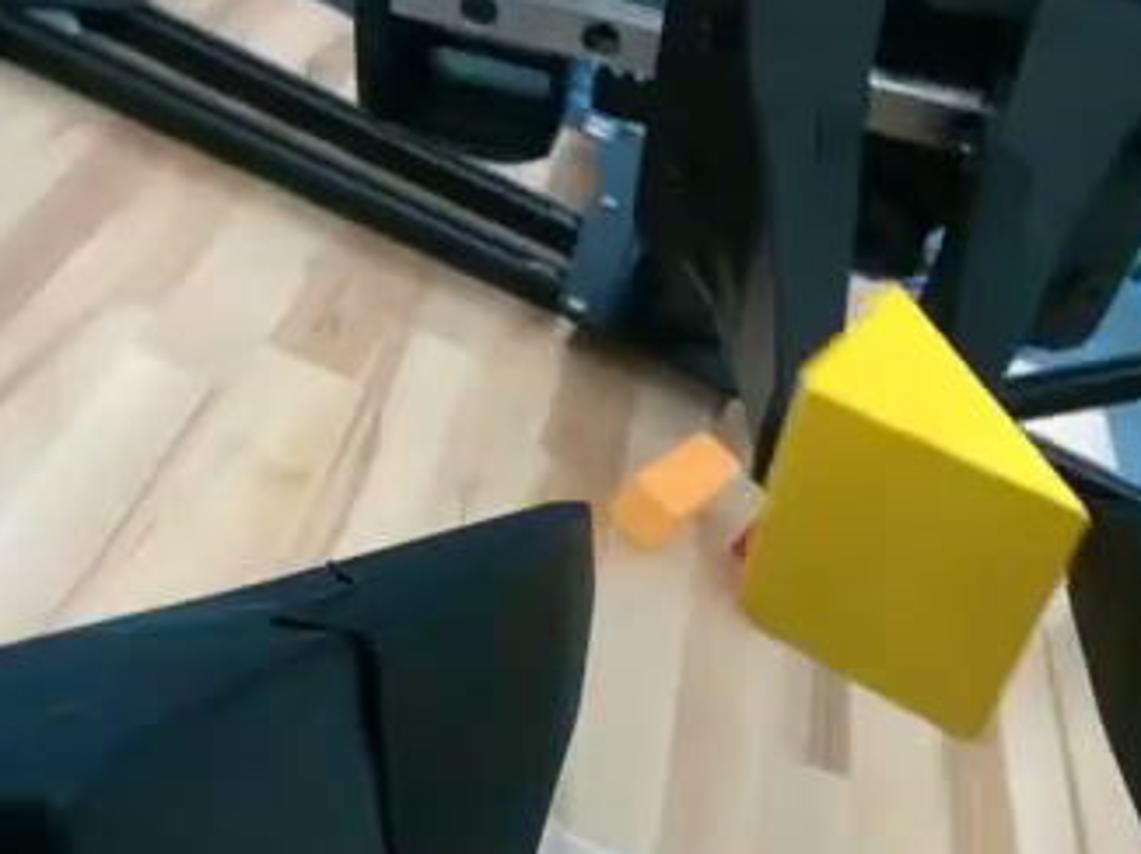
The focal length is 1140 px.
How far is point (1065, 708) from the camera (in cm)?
60.2
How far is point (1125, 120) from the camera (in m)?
0.148
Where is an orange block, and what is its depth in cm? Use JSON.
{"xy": [673, 488], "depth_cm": 53.1}
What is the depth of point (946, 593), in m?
0.110
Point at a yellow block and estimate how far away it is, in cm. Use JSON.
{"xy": [922, 523], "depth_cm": 10.8}
